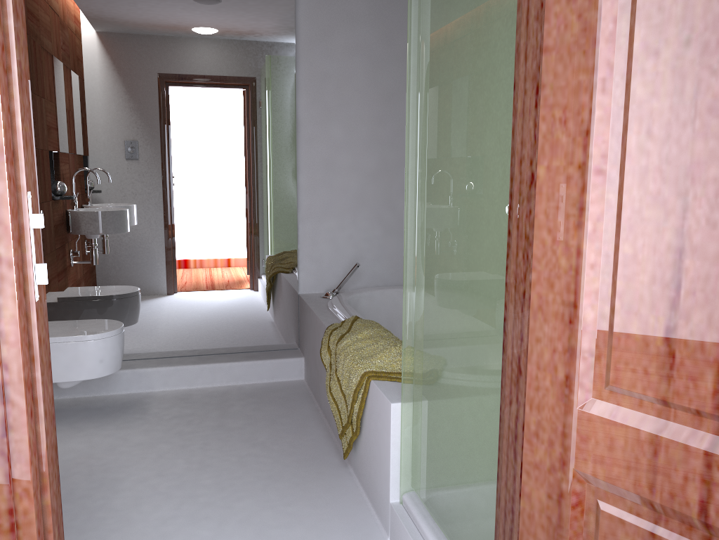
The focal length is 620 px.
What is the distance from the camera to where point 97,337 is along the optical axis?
275 centimetres

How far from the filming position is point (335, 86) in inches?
136

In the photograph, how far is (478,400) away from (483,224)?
41cm

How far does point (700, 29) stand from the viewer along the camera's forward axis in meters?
0.70

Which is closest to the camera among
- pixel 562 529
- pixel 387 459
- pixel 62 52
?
pixel 562 529

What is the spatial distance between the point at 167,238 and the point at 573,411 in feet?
9.29

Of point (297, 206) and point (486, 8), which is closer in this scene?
point (486, 8)

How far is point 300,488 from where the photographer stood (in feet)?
7.51

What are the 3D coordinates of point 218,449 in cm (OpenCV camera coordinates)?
(-59, 75, 260)

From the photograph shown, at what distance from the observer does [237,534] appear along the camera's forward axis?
200 centimetres

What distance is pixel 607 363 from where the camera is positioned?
0.83 meters

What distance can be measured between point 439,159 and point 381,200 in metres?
2.02

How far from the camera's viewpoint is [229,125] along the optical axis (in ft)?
10.9

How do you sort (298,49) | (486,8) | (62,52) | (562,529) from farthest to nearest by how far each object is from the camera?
1. (298,49)
2. (62,52)
3. (486,8)
4. (562,529)

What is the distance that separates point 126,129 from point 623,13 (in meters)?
2.90

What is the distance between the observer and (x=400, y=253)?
12.2 feet

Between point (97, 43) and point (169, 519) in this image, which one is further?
point (97, 43)

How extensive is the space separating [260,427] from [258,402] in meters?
0.31

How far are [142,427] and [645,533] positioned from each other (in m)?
2.46

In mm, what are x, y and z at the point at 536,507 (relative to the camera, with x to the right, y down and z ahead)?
(266, 356, 936)

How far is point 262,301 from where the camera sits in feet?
11.6

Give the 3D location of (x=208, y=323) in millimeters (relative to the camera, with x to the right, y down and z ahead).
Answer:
(-842, 295, 3467)

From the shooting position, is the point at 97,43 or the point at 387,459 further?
the point at 97,43
